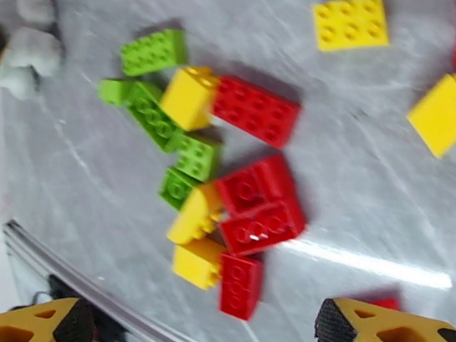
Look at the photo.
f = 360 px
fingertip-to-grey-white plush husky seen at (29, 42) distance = 0.404 m
